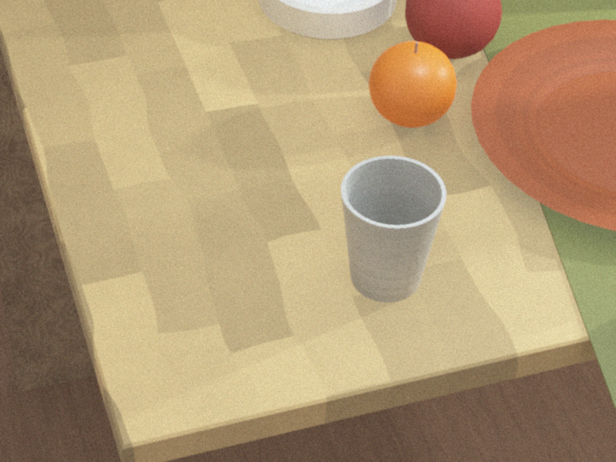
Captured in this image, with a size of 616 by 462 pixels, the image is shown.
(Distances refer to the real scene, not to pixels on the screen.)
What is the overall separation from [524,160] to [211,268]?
0.27 m

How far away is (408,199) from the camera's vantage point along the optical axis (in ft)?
3.72

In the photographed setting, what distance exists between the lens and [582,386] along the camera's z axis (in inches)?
89.39

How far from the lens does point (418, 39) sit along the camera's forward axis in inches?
51.61

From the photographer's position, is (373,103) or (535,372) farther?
(373,103)

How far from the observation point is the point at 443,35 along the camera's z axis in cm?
129.0

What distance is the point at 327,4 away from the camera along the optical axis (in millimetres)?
1331

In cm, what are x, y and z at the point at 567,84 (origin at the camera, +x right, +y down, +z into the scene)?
(21.8, -12.4, 131.0)

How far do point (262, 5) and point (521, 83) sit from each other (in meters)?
0.24

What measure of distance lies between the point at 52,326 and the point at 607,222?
3.772 ft

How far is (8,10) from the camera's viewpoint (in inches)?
53.89

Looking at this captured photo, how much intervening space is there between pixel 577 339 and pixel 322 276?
19.1 centimetres

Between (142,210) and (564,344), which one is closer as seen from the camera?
(564,344)

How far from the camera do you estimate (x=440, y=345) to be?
1106mm

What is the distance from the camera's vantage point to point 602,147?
49.36 inches

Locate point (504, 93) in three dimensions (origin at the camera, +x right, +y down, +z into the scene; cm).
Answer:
(16.3, -11.4, 128.6)

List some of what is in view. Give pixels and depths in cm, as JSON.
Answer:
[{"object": "cup", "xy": [390, 200], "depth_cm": 113.7}]
